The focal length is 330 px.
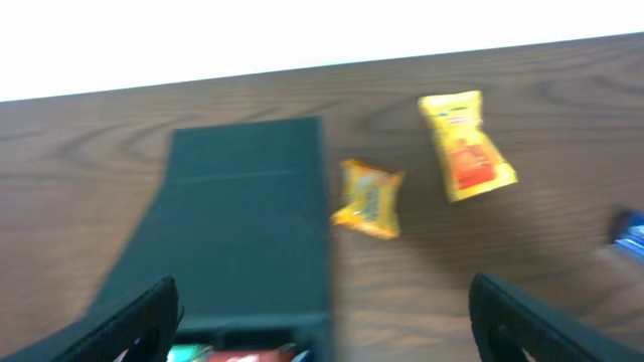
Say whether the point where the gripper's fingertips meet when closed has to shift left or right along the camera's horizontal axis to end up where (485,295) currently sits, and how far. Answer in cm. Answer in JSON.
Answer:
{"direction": "right", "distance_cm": 4.4}

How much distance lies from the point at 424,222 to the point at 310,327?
0.17m

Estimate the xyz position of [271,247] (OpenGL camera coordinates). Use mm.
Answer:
(-44, -63, -302)

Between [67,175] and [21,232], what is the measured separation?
3.24 inches

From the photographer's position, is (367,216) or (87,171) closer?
(367,216)

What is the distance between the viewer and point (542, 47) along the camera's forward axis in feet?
1.43

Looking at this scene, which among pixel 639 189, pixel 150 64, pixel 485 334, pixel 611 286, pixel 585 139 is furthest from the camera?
pixel 150 64

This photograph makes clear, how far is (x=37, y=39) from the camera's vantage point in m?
0.44

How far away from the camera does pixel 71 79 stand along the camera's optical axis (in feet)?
1.58

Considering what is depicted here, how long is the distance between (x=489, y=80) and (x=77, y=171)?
547mm

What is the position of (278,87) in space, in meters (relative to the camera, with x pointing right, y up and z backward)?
(-0.056, 0.126, -0.448)

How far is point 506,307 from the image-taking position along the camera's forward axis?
0.245 feet

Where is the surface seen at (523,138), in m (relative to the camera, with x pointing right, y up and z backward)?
(0.241, 0.049, -0.381)

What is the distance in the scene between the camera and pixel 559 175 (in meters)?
0.36

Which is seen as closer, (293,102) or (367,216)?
(367,216)

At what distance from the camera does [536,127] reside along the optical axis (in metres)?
0.39

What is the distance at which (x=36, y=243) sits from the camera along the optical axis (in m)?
0.38

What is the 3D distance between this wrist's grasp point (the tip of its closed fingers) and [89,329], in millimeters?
55

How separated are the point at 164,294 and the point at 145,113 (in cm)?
43.3

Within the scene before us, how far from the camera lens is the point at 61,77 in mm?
482

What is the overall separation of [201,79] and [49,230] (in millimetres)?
269

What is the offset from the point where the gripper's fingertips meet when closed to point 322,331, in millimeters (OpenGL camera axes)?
(3, -80, -151)

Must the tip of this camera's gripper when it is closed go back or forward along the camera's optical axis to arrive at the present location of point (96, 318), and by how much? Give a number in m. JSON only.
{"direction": "back", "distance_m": 0.026}

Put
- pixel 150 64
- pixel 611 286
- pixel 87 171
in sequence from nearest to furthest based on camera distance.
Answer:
pixel 611 286
pixel 87 171
pixel 150 64

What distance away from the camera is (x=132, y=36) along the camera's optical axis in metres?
0.44

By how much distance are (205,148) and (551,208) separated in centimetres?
40.4

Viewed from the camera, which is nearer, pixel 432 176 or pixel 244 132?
pixel 432 176
